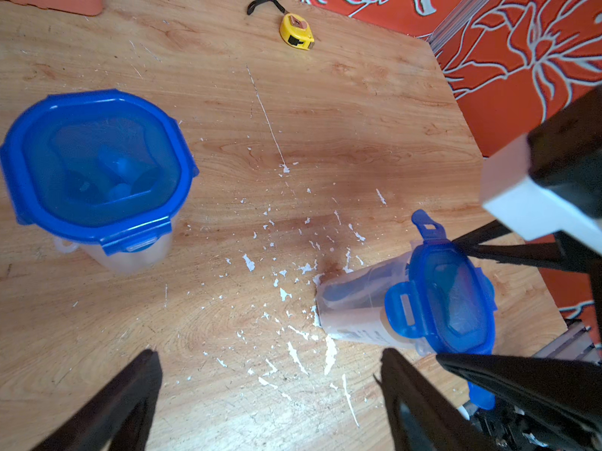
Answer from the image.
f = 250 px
Query: Estimate the left/right move needed to align the gripper with the clipped tub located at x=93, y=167. Report lengths in centimeters. Round it.
Result: Left 9 cm.
Query: How much up-down offset separates the clipped tub from the TCP's approach line in the tool frame, in centimeters? Round it.
Result: Up 5 cm.
Query: How far forward along the gripper's axis does the clipped tub sit relative to the gripper's fingertips, in centimeters? Round it.
Result: About 6 cm.
